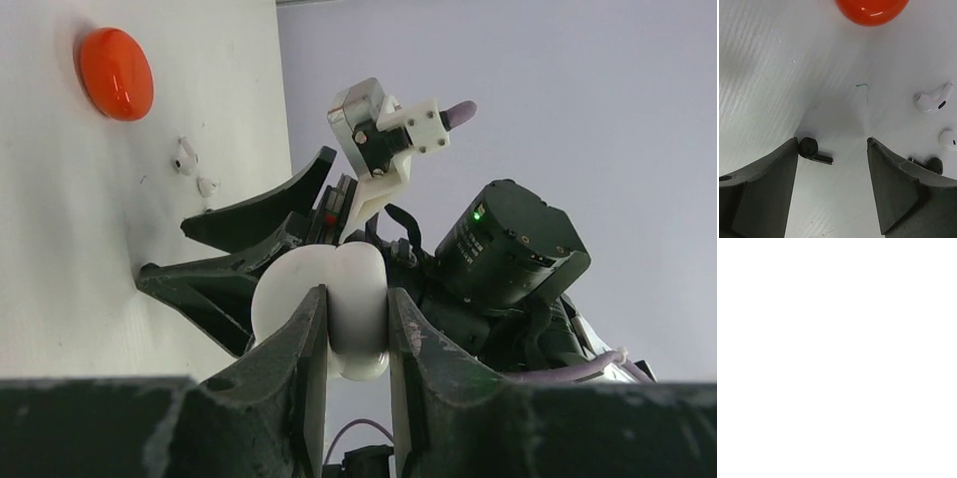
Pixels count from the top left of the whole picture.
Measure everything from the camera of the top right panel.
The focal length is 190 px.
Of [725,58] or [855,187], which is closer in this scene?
[725,58]

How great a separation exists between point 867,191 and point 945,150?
8.0 cm

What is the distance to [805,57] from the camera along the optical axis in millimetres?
130

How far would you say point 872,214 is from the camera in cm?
19.1

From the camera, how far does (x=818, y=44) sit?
0.422 feet

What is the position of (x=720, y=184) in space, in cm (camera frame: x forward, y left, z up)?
(6.1, 3.8, -2.1)

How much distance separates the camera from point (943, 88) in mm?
153

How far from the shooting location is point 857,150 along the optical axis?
0.531 feet

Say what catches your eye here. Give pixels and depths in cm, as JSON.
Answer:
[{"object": "white table", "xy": [736, 74], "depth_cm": 12.7}, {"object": "black earbud", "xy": [813, 150], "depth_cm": 14.8}, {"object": "white earbuds", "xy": [933, 100], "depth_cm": 14.6}]

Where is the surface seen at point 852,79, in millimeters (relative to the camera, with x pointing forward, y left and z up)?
(141, -11, 29)

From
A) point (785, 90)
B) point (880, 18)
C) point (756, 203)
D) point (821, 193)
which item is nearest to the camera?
point (756, 203)

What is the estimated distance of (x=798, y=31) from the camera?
0.407 feet

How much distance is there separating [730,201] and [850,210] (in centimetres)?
15.4

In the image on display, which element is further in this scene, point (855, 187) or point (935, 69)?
point (855, 187)

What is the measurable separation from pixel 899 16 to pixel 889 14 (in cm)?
2.3

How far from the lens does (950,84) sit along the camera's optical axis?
0.15 meters

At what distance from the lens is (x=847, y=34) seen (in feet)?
0.42

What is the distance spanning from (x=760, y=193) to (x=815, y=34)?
0.330 ft
